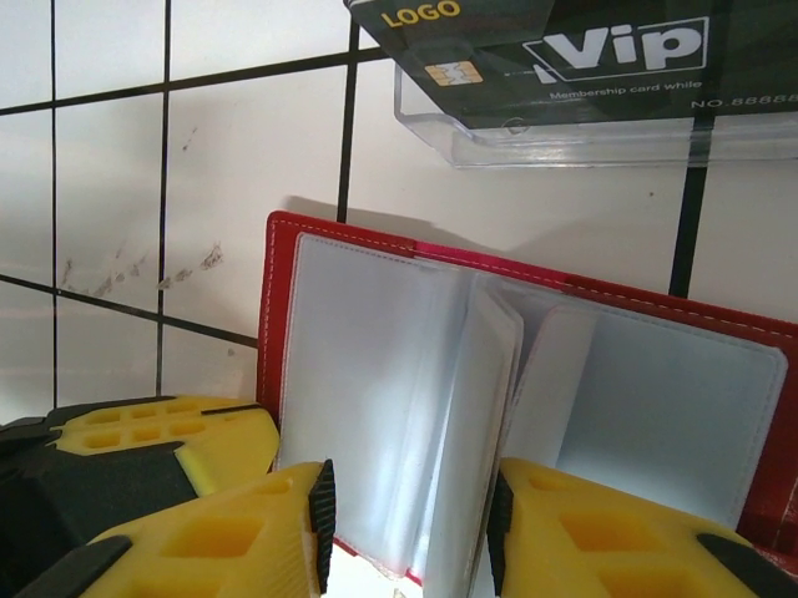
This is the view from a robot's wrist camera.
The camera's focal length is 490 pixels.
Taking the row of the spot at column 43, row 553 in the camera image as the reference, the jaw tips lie above it.
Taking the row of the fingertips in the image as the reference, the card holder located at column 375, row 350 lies above it.
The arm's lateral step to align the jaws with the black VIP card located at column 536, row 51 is 2.4 centimetres right.
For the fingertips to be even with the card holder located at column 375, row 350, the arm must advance 5.7 centimetres.
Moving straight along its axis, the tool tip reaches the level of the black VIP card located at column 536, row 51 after 3.6 centimetres.
